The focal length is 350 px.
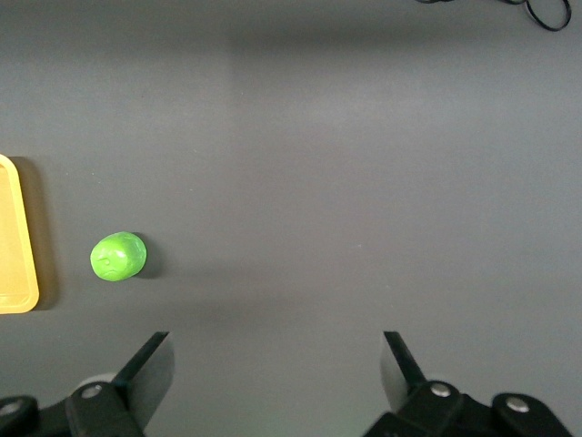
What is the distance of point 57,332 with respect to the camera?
624 millimetres

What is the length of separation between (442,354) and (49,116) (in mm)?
775

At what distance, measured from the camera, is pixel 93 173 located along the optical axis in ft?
1.885

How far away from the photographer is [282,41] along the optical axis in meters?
0.537

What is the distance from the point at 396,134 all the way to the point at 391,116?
28 mm

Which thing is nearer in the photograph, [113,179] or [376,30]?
[376,30]

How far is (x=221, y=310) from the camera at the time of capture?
61.3 cm

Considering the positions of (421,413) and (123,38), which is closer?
(421,413)

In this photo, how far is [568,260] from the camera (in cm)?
59.1

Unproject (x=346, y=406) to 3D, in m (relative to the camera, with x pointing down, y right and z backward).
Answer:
(0.343, 0.097, -0.643)

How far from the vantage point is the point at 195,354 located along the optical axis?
628 millimetres

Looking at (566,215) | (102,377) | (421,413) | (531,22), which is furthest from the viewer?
(102,377)

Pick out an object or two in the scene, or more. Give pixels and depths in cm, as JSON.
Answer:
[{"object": "tray", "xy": [24, 283], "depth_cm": 60.7}, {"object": "apple", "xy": [119, 257], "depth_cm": 53.3}]

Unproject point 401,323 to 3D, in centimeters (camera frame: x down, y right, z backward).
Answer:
(18.1, 18.9, -61.4)

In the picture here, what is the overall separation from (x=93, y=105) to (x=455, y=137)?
0.579m

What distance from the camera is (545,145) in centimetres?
55.8

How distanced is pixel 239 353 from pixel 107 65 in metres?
0.525

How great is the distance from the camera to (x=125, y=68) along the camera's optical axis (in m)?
0.546
